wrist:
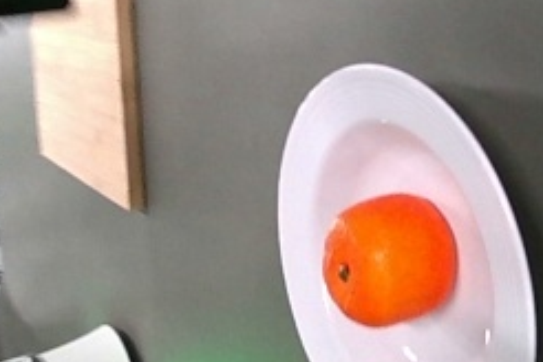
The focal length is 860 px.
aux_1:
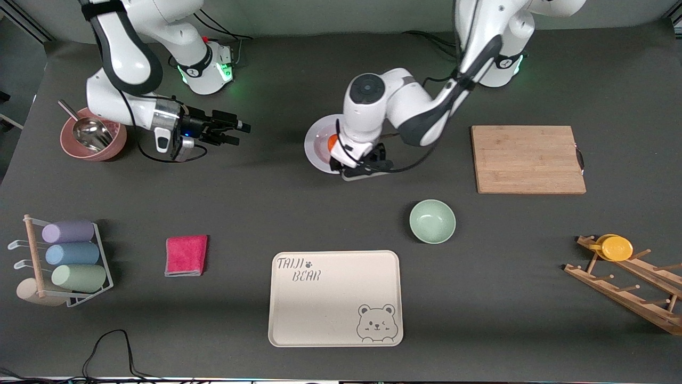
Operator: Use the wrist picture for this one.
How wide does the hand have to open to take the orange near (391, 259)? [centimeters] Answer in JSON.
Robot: {"answer_cm": 6.8}
